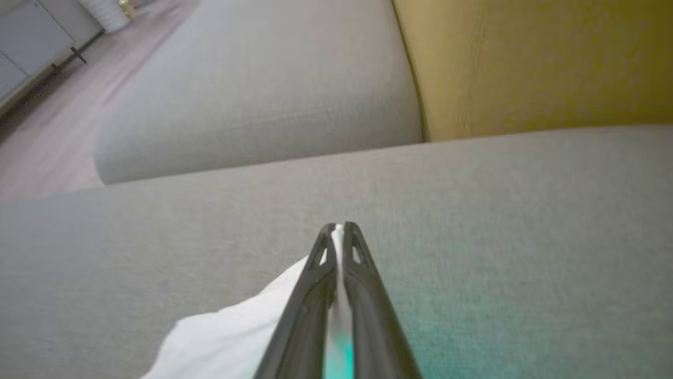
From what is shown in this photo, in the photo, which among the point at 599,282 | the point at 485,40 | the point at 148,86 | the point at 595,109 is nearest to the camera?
the point at 599,282

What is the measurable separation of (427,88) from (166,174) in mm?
407

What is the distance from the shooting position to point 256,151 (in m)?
0.367

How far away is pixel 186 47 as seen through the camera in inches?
19.12

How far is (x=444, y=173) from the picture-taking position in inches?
7.54

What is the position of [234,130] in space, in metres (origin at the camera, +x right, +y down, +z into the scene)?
(-0.142, -0.111, 0.358)

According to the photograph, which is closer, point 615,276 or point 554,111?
point 615,276

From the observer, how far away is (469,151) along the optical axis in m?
0.204

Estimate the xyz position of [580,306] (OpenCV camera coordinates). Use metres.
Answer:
(0.119, 0.046, 0.121)

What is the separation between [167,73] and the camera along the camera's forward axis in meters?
0.446

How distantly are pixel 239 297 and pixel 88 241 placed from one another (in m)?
0.179

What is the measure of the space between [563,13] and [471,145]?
0.124 m

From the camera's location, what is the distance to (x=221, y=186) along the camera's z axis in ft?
0.772

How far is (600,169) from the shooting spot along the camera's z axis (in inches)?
6.66

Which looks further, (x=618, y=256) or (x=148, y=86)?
(x=148, y=86)

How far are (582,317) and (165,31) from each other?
276.1 cm

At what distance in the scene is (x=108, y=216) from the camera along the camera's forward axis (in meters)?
0.243

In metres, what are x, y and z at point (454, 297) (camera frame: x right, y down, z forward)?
(0.062, 0.046, 0.135)

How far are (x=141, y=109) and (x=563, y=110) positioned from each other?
1.895ft

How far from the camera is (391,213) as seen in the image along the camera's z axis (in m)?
0.176

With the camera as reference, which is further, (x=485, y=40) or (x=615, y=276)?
(x=485, y=40)

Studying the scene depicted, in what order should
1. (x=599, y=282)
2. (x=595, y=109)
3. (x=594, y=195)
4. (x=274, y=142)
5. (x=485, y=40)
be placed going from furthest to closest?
(x=274, y=142) > (x=595, y=109) > (x=485, y=40) > (x=594, y=195) > (x=599, y=282)

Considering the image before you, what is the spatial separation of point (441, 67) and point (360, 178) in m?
0.199
